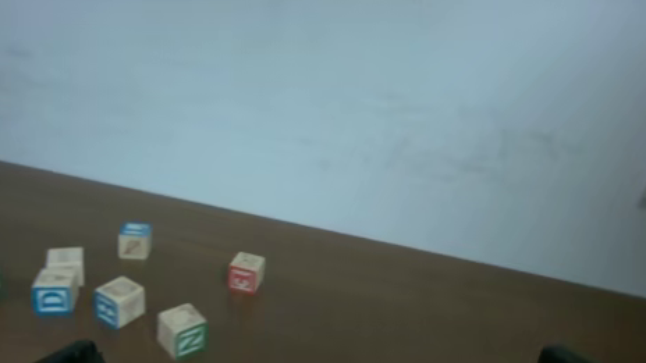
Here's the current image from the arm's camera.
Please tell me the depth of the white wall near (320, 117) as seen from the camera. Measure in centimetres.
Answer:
The camera is 60.7 centimetres from the white wall near (320, 117).
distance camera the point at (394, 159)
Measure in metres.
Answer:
The depth is 0.611 metres.
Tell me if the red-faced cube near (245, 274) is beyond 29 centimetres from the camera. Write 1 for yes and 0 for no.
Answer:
1
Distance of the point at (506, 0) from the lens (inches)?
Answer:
About 20.8 inches from the camera.
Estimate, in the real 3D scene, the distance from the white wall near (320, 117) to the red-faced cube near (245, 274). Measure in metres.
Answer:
0.240 metres or so.
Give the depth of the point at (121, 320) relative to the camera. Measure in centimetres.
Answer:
Maybe 39.7 centimetres.
